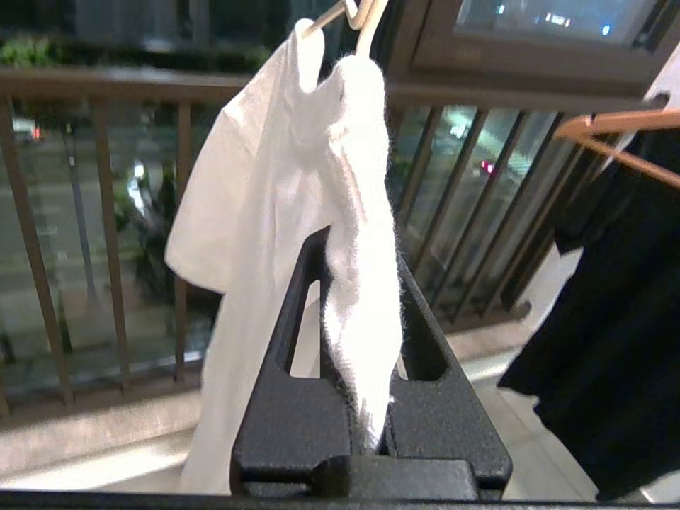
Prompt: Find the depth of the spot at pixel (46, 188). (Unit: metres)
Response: approx. 0.744m

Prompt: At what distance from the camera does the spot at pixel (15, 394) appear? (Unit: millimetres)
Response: approx. 974mm

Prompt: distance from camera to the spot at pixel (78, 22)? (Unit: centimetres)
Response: approx. 67.5cm

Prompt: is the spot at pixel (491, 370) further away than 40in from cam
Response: yes

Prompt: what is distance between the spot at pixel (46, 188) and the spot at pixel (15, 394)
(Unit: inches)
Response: approx. 21.3in

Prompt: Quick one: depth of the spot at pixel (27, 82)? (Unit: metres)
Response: approx. 0.621m

